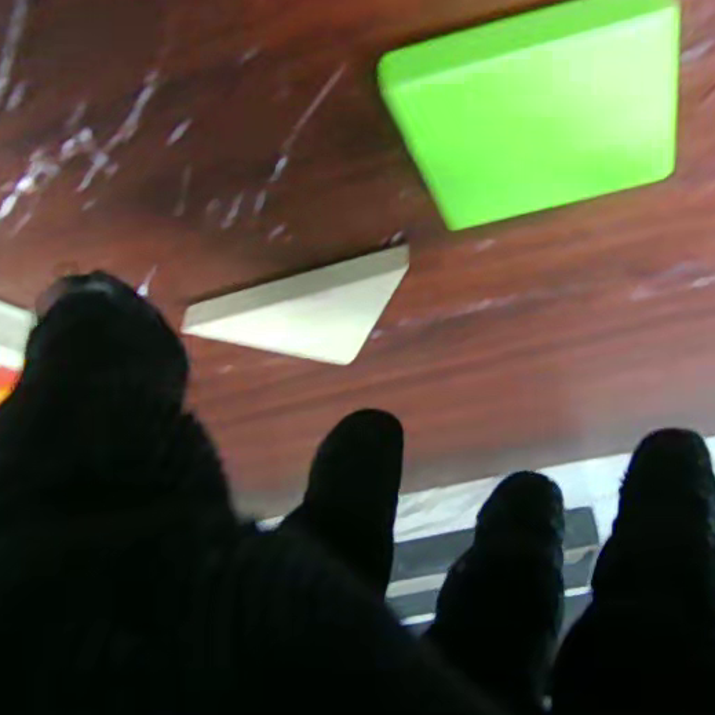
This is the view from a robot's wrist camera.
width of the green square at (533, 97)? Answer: Probably around 50 mm.
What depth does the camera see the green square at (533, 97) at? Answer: Roughly 133 mm.
